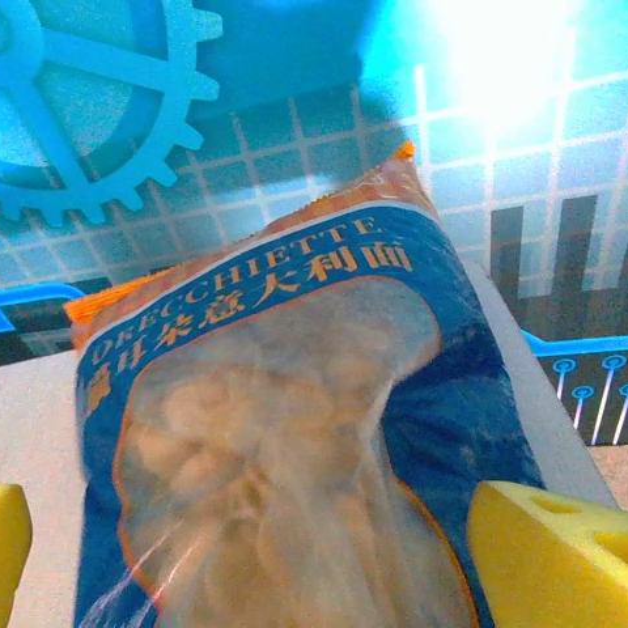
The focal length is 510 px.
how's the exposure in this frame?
Grainy, with a blown-out glare at top right
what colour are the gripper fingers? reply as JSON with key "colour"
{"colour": "yellow"}
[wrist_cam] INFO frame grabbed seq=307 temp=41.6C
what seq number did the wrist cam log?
seq 307
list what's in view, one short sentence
A bag of orecchiette pasta on a pale surface, two gripper fingers, and a backdrop printed with a gear and grid lines.
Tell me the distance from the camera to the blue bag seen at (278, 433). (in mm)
about 145 mm
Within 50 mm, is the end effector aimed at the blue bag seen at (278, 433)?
yes
